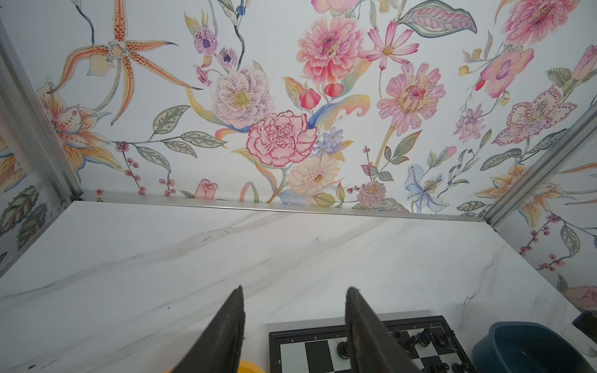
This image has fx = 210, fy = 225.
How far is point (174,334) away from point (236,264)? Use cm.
Just about 12.8 cm.
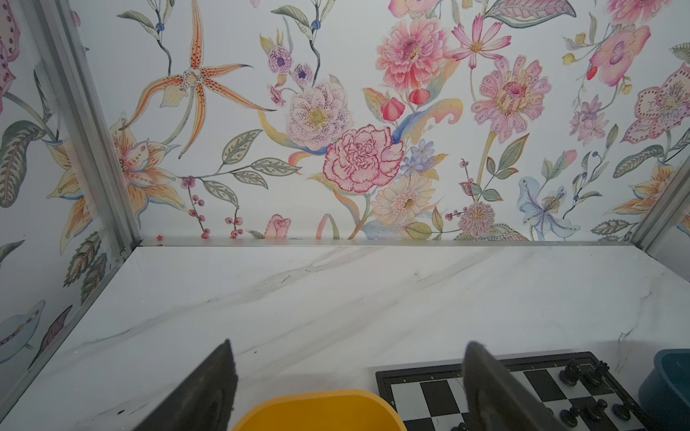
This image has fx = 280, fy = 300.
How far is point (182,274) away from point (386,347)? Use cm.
Just about 34.7 cm.
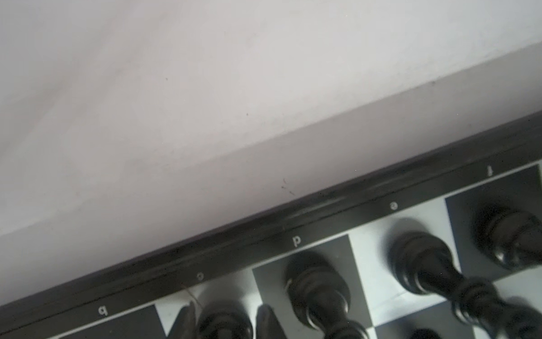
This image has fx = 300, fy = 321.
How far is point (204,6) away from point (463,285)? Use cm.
Just about 11.6 cm.
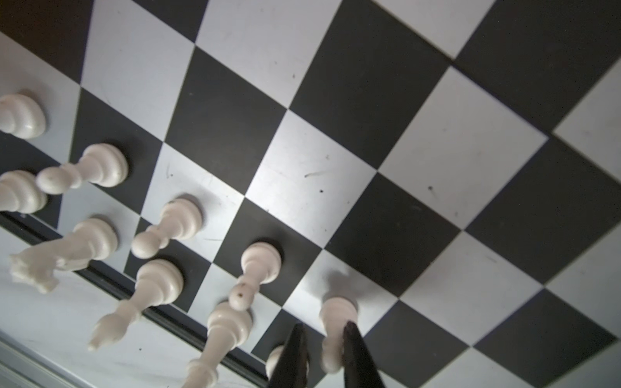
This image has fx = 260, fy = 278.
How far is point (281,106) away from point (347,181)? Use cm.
Just about 3.2 cm.
